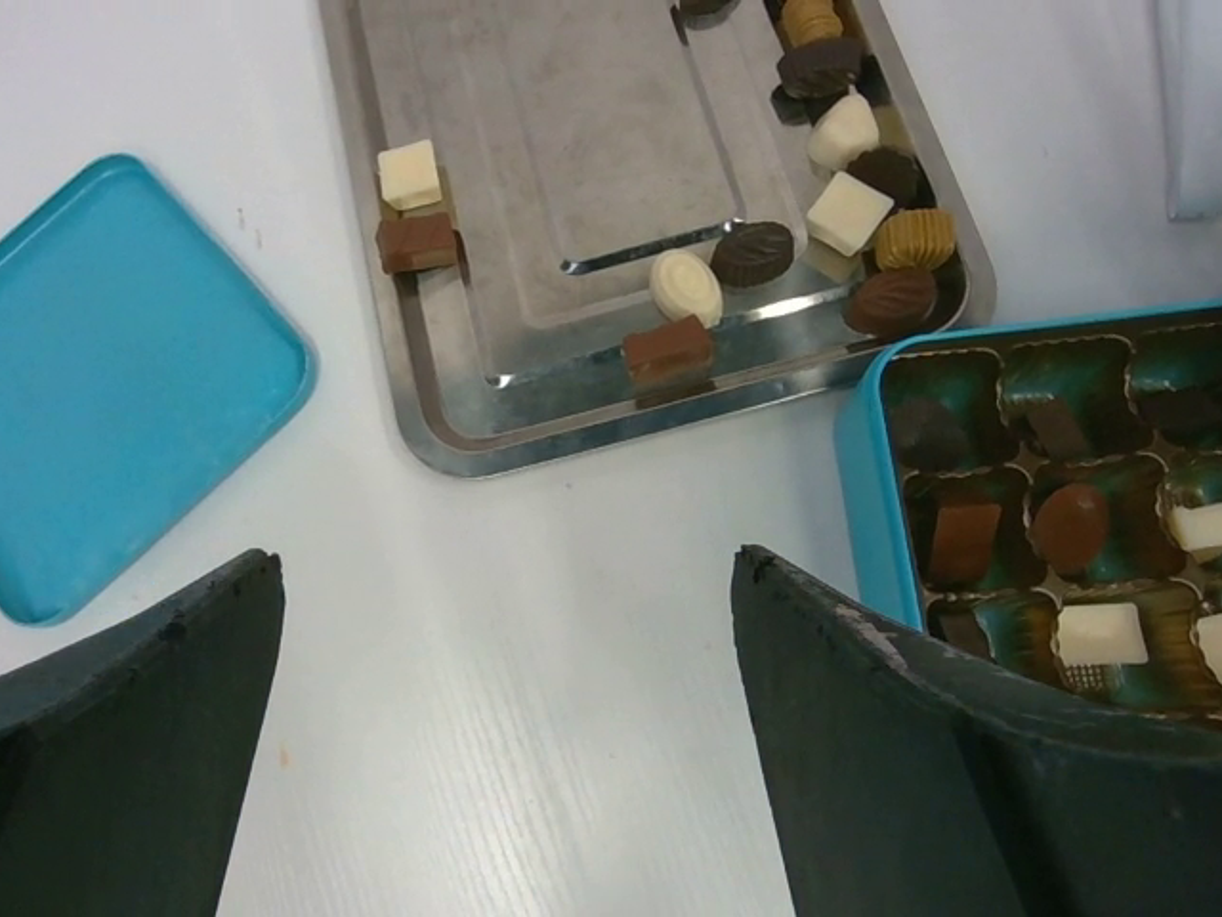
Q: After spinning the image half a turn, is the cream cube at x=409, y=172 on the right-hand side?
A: Yes.
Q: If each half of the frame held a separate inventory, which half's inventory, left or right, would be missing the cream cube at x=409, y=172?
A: Right.
